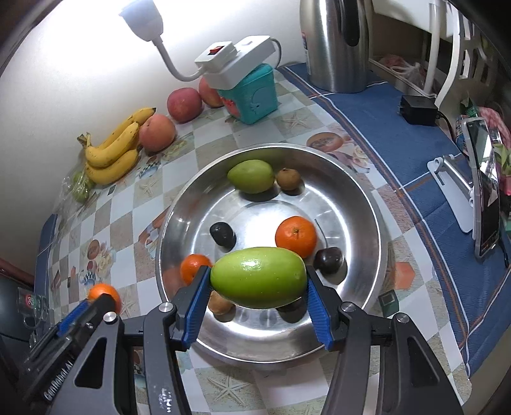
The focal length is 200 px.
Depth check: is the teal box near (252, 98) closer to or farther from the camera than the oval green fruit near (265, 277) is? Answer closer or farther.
farther
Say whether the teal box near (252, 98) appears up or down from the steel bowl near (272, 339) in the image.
up
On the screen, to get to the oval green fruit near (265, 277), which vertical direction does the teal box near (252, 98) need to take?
down
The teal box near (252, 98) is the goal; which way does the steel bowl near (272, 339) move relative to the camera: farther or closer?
farther
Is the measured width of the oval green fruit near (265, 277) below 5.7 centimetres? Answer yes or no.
yes
